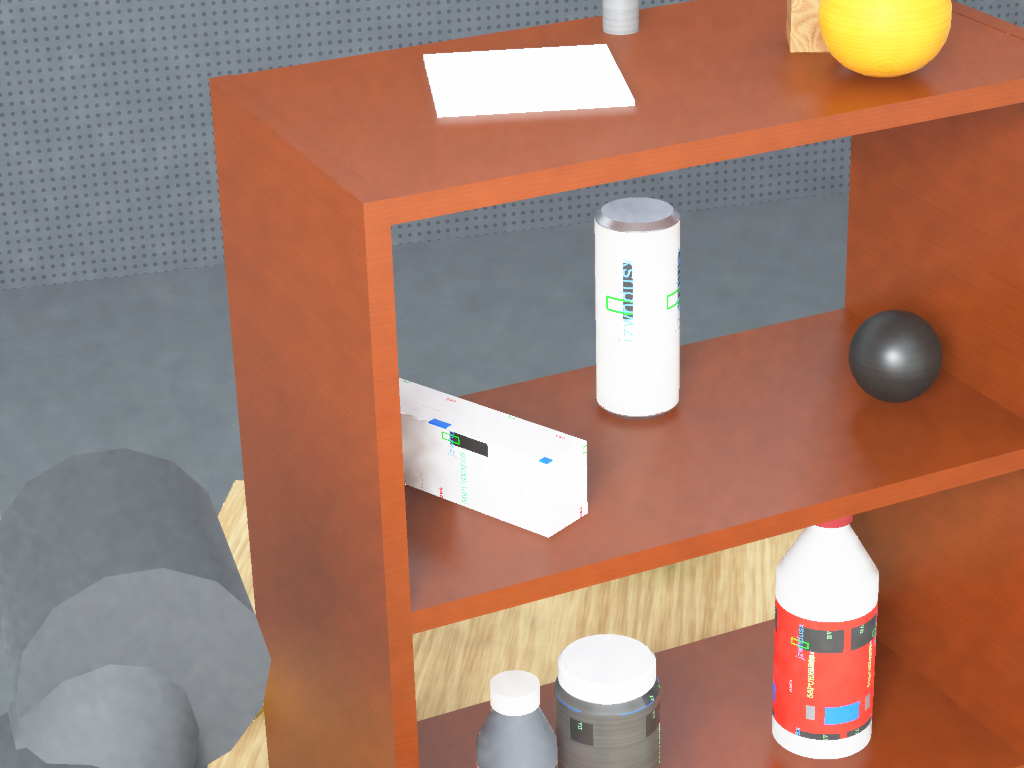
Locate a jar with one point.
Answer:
(607, 704)

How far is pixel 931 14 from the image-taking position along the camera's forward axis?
4.091 ft

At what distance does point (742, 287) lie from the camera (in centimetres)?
419.0

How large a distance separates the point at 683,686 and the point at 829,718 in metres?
0.133

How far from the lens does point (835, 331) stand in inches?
61.11

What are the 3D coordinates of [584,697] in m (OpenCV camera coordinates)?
(0.044, 0.189, 1.364)

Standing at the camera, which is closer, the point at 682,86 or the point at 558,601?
the point at 682,86

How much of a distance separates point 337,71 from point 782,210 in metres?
3.290

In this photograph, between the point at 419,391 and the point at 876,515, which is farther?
the point at 876,515

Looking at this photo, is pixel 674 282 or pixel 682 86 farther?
pixel 674 282

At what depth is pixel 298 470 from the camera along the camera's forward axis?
1.316 meters

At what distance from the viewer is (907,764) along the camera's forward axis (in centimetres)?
149.9

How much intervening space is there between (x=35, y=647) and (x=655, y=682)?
54.8cm

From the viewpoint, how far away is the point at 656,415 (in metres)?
1.433

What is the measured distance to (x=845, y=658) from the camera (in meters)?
1.475

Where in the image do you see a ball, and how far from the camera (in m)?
(895, 356), 1.413 m

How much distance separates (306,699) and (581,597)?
0.379 m

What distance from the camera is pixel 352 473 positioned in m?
1.225

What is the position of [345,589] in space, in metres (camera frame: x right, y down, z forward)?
(-0.094, 0.117, 1.281)
